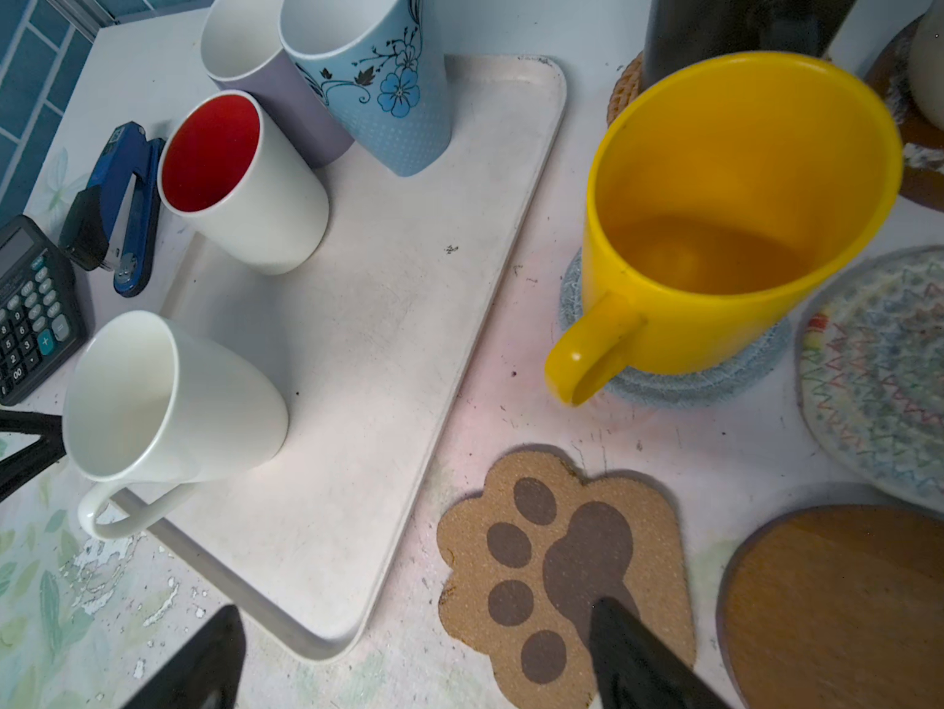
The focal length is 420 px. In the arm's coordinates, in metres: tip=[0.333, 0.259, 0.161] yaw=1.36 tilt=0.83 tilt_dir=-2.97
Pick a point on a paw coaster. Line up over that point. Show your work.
Paw coaster: at (566, 561)
Where the gripper would land: (507, 562)
Error right in the picture: about 0.030 m
Error up in the picture: about 0.001 m
Picture right, in the arm's axes = (cos(yaw), sin(yaw)) = (cos(1.36), sin(1.36)) = (0.209, 0.978)
Picture up, in the arm's axes = (-sin(yaw), cos(yaw)) = (-0.978, 0.209)
Move = error right * picture right + error up * picture up = 0.030 * (0.209, 0.978) + 0.001 * (-0.978, 0.209) = (0.005, 0.030) m
Target = tip + move = (0.333, 0.259) + (0.005, 0.030) = (0.338, 0.289) m
Length of the move = sqrt(0.005^2 + 0.030^2) = 0.030 m
Lined up before moving (within 0.02 m)? 0.030 >= 0.02, so no
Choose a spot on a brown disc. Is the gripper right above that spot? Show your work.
Brown disc: at (865, 619)
Where the gripper would land: (507, 562)
Error right in the picture: about 0.141 m
Error up in the picture: about -0.016 m
Picture right, in the arm's axes = (cos(yaw), sin(yaw)) = (cos(1.36), sin(1.36)) = (0.209, 0.978)
Picture up, in the arm's axes = (-sin(yaw), cos(yaw)) = (-0.978, 0.209)
Move = error right * picture right + error up * picture up = 0.141 * (0.209, 0.978) + (-0.016) * (-0.978, 0.209) = (0.045, 0.135) m
Target = tip + move = (0.333, 0.259) + (0.045, 0.135) = (0.378, 0.394) m
Length of the move = sqrt(0.045^2 + 0.135^2) = 0.142 m
Lined up (within 0.02 m)? 0.142 >= 0.02, so no
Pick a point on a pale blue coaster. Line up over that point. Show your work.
Pale blue coaster: at (694, 382)
Where the gripper would land: (507, 562)
Error right in the picture: about 0.099 m
Error up in the picture: about 0.082 m
Picture right, in the arm's axes = (cos(yaw), sin(yaw)) = (cos(1.36), sin(1.36)) = (0.209, 0.978)
Picture up, in the arm's axes = (-sin(yaw), cos(yaw)) = (-0.978, 0.209)
Move = error right * picture right + error up * picture up = 0.099 * (0.209, 0.978) + 0.082 * (-0.978, 0.209) = (-0.060, 0.114) m
Target = tip + move = (0.333, 0.259) + (-0.060, 0.114) = (0.273, 0.373) m
Length of the move = sqrt((-0.060)^2 + 0.114^2) = 0.129 m
Lined up before moving (within 0.02 m)? 0.129 >= 0.02, so no
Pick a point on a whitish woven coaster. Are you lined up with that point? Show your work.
Whitish woven coaster: at (897, 370)
Where the gripper would land: (507, 562)
Error right in the picture: about 0.175 m
Error up in the picture: about 0.078 m
Picture right, in the arm's axes = (cos(yaw), sin(yaw)) = (cos(1.36), sin(1.36)) = (0.209, 0.978)
Picture up, in the arm's axes = (-sin(yaw), cos(yaw)) = (-0.978, 0.209)
Move = error right * picture right + error up * picture up = 0.175 * (0.209, 0.978) + 0.078 * (-0.978, 0.209) = (-0.040, 0.187) m
Target = tip + move = (0.333, 0.259) + (-0.040, 0.187) = (0.293, 0.446) m
Length of the move = sqrt((-0.040)^2 + 0.187^2) = 0.191 m
Lined up (within 0.02 m)? 0.191 >= 0.02, so no
